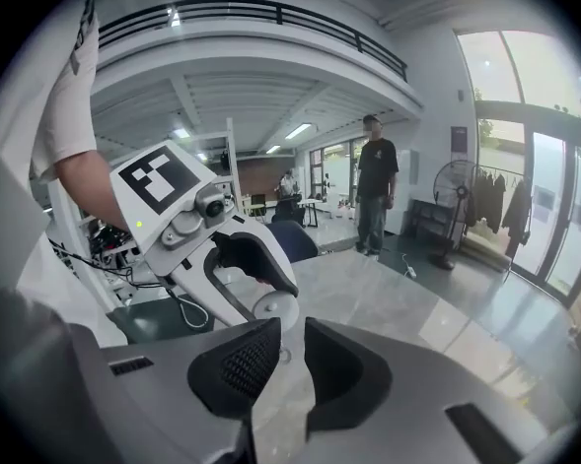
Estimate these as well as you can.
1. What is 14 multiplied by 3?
It is 42.
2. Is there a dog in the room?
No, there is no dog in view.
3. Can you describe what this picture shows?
A wide-angle gripper view shows a second white gripper with a black-and-white square marker holding a small round object over a shiny table, in a bright indoor space with people and a standing fan in the background.
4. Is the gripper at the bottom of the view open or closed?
It is partly open, with a gap between its two black fingers.
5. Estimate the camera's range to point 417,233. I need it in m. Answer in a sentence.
I'd say 2.24 meters.
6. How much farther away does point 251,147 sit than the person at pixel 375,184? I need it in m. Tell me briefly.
Looks like 3.94 meters.
